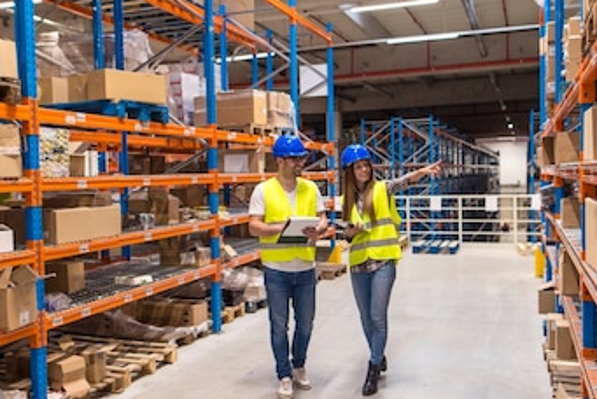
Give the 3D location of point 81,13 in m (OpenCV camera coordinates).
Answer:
(-2.76, -2.37, 8.86)

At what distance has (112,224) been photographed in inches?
242

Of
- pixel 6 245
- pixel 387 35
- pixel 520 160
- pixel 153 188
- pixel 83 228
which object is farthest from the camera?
pixel 520 160

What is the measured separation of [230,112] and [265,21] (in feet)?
33.9

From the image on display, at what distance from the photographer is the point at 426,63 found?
21457 mm

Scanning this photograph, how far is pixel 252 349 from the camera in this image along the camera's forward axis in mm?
7353

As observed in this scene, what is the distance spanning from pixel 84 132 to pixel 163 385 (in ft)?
10.9

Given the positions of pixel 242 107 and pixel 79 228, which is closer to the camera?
pixel 79 228

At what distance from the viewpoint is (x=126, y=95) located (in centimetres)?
634

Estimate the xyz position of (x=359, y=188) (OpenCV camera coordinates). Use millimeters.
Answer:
(494, -93, 5948)

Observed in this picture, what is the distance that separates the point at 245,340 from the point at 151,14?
15.1ft

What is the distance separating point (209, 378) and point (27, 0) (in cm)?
350

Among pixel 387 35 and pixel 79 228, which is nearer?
pixel 79 228

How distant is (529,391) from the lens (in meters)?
6.01

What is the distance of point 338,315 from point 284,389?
3346 millimetres

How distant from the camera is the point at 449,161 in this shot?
2535 centimetres

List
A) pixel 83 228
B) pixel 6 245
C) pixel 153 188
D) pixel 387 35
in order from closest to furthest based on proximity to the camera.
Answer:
pixel 6 245 < pixel 83 228 < pixel 153 188 < pixel 387 35

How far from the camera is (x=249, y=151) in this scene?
9.59 meters

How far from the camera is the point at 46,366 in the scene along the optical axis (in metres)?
5.20

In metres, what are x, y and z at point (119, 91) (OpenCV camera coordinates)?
(-1.60, -0.96, 6.27)

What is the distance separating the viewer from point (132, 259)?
28.9 feet

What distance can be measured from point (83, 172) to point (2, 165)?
1586mm

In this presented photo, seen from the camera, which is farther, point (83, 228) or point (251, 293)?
point (251, 293)
